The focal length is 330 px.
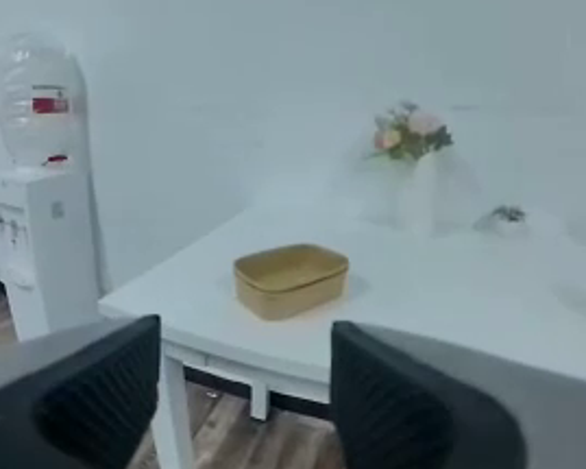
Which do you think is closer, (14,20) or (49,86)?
(49,86)

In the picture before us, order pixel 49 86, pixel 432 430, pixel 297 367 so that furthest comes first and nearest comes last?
pixel 49 86, pixel 297 367, pixel 432 430

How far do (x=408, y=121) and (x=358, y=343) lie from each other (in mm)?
685

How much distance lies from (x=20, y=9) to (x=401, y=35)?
65.32 inches

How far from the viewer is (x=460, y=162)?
80.5cm

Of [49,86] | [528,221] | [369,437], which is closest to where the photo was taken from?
[369,437]

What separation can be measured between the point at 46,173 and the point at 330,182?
0.973 m

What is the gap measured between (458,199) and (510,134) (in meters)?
0.217

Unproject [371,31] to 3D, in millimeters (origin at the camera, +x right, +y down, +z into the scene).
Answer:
(220, -517, 744)

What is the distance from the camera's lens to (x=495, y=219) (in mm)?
787

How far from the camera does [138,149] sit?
3.356ft

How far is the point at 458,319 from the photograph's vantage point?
0.458m

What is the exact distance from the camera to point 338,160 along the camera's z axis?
34.66 inches

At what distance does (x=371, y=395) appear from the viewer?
8.9 cm

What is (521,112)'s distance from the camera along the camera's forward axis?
726 millimetres

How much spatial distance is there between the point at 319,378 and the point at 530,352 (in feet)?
0.873

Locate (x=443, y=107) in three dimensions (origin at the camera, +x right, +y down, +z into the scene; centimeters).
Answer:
(39.5, -30.8, 77.1)

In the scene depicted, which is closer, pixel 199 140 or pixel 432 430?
pixel 432 430

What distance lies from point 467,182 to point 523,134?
195mm

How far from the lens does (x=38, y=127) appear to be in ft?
2.920

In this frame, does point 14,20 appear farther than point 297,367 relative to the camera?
Yes

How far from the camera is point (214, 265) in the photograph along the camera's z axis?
60.1 centimetres

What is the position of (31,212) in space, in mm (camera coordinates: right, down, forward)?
(-865, -34, 897)
